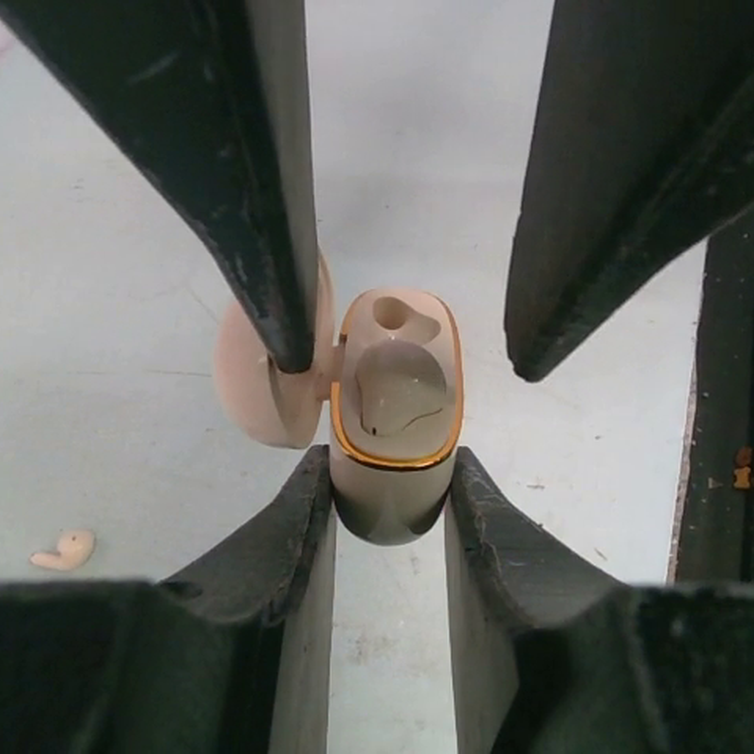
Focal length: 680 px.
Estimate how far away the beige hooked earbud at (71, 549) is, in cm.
29.5
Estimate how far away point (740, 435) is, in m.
0.30
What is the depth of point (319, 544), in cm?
9.7
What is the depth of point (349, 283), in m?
0.39
